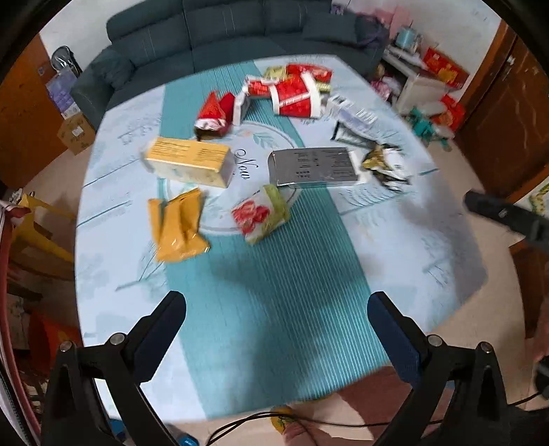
Comparing the crumpled yellow wrapper located at (178, 223) and the flat grey box located at (312, 167), the smaller distance from the camera belongs to the crumpled yellow wrapper.
The camera sees the long yellow box located at (191, 161) at a depth of 24 cm.
distance from the long yellow box located at (191, 161) to the red-and-green snack packet located at (261, 214) is roughly 11 cm
